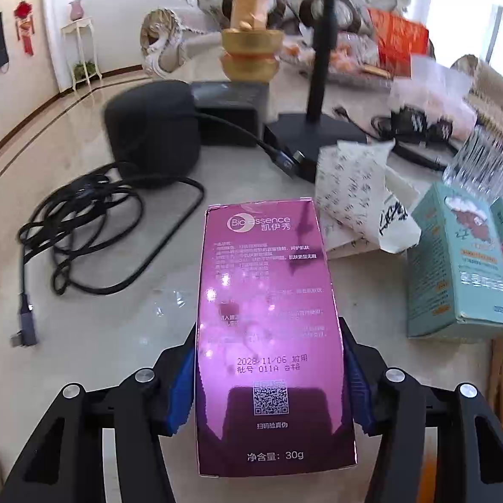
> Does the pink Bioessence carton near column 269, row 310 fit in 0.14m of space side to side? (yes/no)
Yes.
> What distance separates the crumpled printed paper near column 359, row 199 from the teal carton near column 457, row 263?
0.063m.
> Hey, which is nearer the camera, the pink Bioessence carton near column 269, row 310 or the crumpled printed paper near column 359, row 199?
The pink Bioessence carton.
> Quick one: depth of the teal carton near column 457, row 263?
0.103m.
